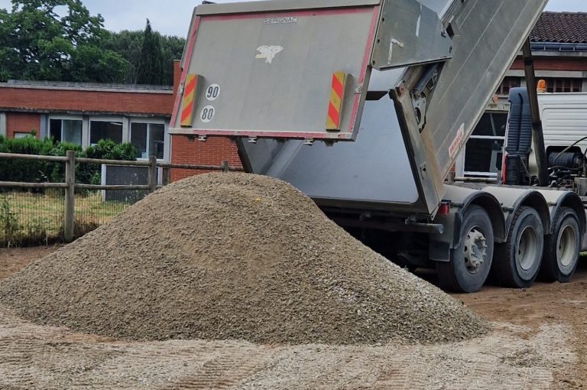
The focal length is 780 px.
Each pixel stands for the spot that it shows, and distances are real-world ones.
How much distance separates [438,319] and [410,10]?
316cm

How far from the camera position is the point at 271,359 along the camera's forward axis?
5207 mm

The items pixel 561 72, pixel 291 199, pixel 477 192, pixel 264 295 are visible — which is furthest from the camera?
pixel 561 72

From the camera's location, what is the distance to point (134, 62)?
7156 centimetres

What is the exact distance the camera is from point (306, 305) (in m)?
5.99

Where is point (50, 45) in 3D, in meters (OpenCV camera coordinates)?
(-15.32, -9.43, 49.28)

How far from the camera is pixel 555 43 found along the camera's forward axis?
74.7 feet

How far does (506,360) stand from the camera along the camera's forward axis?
5.47m

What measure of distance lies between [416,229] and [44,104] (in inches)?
983

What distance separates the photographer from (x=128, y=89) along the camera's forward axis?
95.8ft

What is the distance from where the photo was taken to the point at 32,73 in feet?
165

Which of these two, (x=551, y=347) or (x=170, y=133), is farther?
(x=170, y=133)

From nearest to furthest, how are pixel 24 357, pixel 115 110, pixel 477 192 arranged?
pixel 24 357, pixel 477 192, pixel 115 110

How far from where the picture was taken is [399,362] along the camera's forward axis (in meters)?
5.28

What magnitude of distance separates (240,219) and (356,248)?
1.08 meters

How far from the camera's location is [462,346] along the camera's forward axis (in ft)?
19.4

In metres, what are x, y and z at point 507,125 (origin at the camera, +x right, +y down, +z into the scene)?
(3.29, -1.07, 12.03)

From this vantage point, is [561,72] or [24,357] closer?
[24,357]

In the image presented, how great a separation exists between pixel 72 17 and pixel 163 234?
166ft

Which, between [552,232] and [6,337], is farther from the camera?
[552,232]

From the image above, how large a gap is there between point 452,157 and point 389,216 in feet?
3.17

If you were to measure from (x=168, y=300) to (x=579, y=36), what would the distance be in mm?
20917

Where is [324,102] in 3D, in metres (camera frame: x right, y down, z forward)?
(0.29, -0.87, 7.38)
